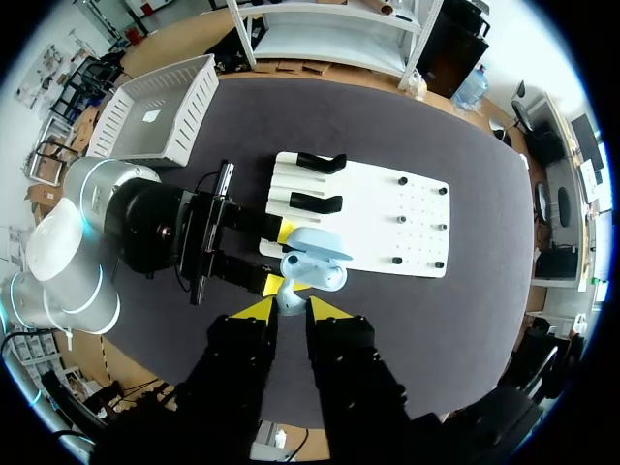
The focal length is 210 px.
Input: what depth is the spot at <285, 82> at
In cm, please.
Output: I'd say 33.5cm.
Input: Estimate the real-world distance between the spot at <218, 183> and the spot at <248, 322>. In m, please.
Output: Straight line: 0.129m.
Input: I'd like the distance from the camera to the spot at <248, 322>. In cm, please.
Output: 7.6cm.
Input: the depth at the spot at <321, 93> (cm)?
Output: Roughly 32.5cm.
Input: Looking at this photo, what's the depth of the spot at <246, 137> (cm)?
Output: Somewhere near 32.1cm.
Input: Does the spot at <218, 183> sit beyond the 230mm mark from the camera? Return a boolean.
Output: False
